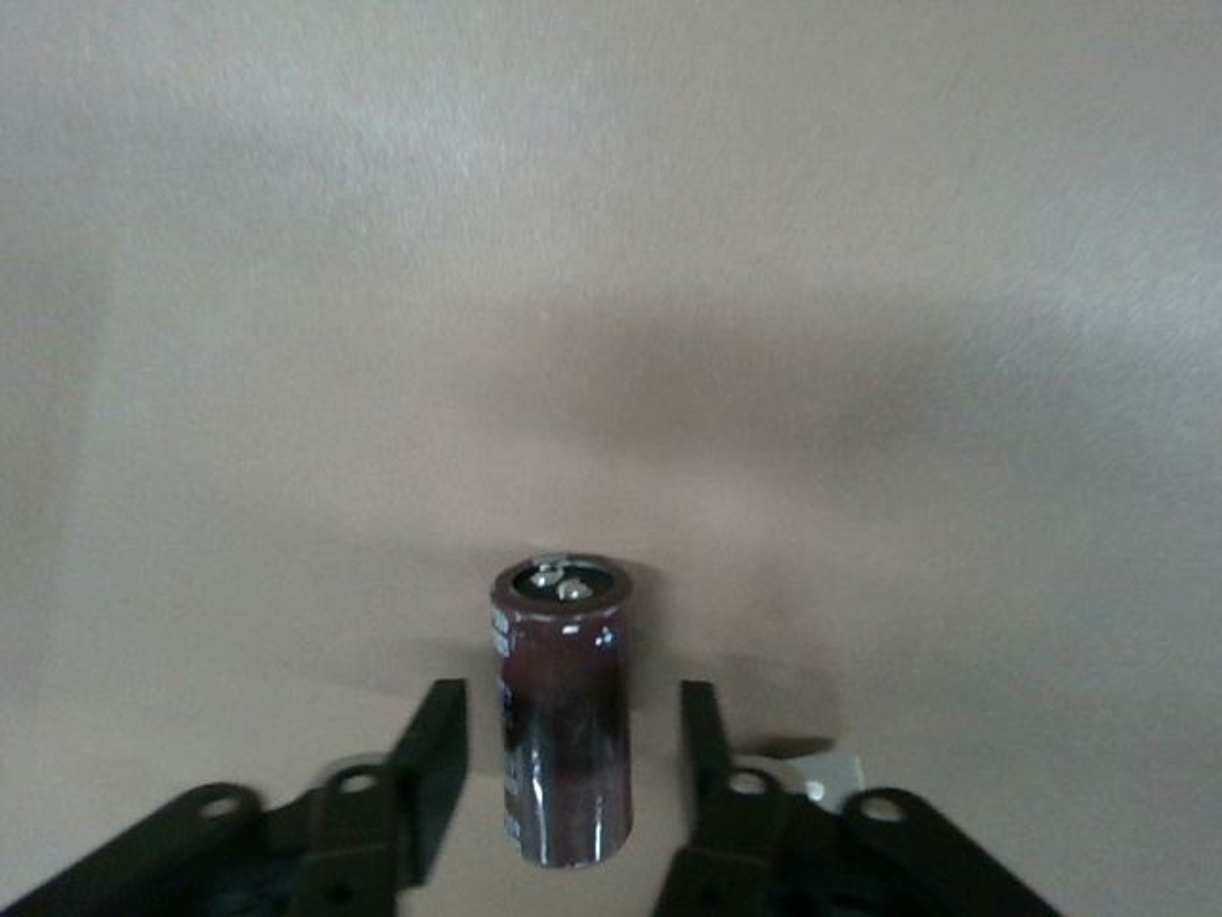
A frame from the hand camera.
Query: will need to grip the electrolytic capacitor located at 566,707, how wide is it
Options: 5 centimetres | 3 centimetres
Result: 3 centimetres
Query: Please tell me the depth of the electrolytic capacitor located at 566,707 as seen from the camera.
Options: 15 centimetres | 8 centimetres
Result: 15 centimetres
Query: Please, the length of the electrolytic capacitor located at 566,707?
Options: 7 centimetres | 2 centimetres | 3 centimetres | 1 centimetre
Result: 7 centimetres
